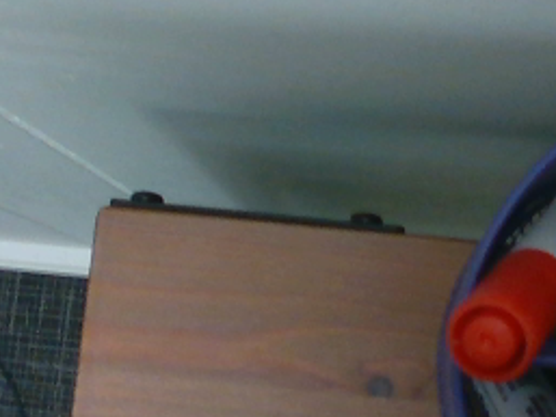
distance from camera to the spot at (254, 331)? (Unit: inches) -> 13.8 inches
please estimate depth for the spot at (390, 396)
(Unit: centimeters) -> 34.8 centimeters
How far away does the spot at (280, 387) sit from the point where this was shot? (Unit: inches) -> 13.8 inches
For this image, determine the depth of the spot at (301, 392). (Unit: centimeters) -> 34.9 centimeters
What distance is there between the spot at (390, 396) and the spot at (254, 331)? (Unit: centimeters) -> 4.0 centimeters
